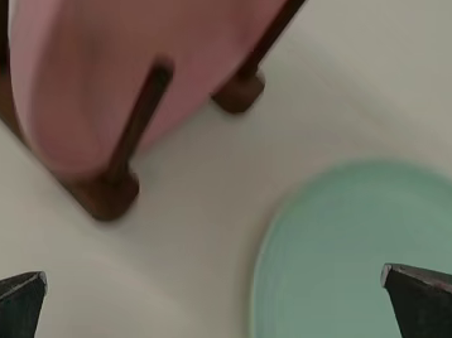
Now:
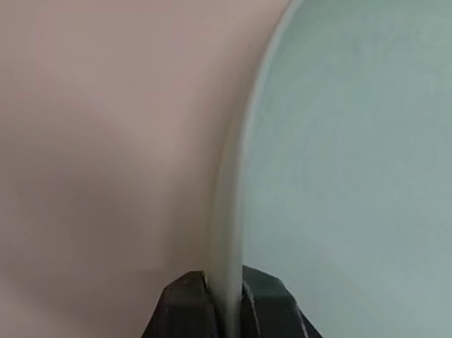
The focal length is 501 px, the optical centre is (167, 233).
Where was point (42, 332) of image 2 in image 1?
[175, 308]
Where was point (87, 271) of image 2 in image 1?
[198, 284]
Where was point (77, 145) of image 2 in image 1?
[197, 226]
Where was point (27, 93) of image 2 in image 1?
[176, 200]
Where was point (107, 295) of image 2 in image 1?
[206, 296]
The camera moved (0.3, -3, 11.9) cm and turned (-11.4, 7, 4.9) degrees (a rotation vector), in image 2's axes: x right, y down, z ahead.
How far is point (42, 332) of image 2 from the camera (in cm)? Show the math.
In image 1: (175, 308)
Lens distortion: small
With the camera's turn undone = (175, 308) rotated by (11.4, -7, -4.9) degrees = (116, 210)
Disparity in y = 210 - 332 = -122 px
Pixels from centre = 210 - 233 = -23 px
Depth = (focal length * move down - pixels from centre * move ahead) / disparity = (501 * (-3) - (-23) * 11.9) / (-122) = (-1503 - (-273.7)) / (-122) = -1229.3 / (-122) = 10.1 cm
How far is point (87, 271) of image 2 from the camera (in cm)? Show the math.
In image 1: (198, 284)
Lens distortion: small
With the camera's turn undone = (198, 284) rotated by (11.4, -7, -4.9) degrees = (137, 184)
Disparity in y = 184 - 271 = -87 px
Pixels from centre = 184 - 233 = -49 px
Depth = (focal length * move down - pixels from centre * move ahead) / disparity = (501 * (-3) - (-49) * 11.9) / (-87) = (-1503 - (-583.1)) / (-87) = -919.9 / (-87) = 10.6 cm
